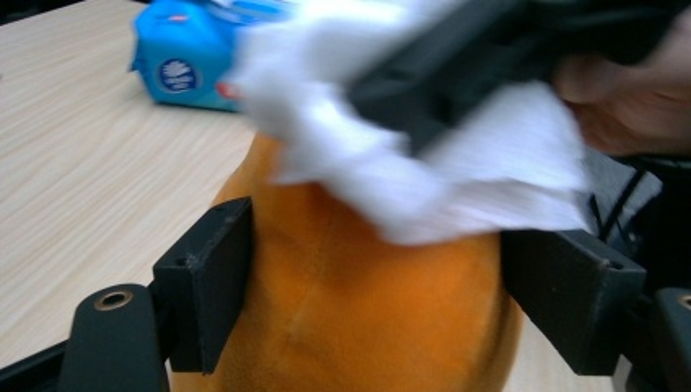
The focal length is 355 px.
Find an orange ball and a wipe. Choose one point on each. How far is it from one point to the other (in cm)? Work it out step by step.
Orange ball: pixel (359, 300), depth ~ 7.3 cm
Wipe: pixel (489, 178), depth ~ 7.5 cm
Difference across the image ~ 3.8 cm
Depth difference = 7.5 - 7.3 = 0.2 cm
Distance = sqrt(difference across the image**2 + depth difference**2) = sqrt(3.8**2 + 0.2**2) = 3.8 cm
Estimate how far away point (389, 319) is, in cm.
7.2
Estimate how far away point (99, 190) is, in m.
0.235
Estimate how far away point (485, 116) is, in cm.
7.6
